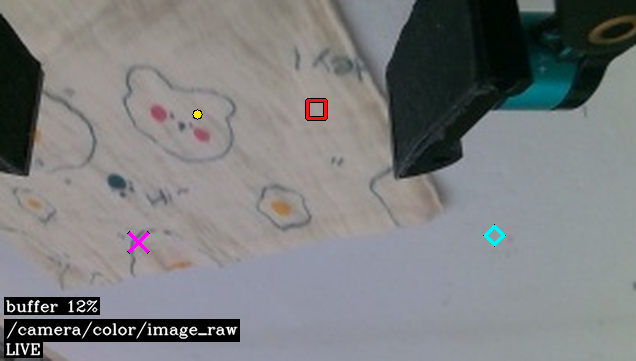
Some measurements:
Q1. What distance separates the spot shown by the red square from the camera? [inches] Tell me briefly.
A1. Maybe 7.7 inches.

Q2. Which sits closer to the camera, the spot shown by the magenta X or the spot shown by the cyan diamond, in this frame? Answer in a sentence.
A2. The spot shown by the cyan diamond is nearer.

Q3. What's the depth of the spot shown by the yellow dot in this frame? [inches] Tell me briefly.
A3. Somewhere near 8.3 inches.

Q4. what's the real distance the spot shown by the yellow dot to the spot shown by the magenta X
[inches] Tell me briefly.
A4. Looks like 5.0 inches.

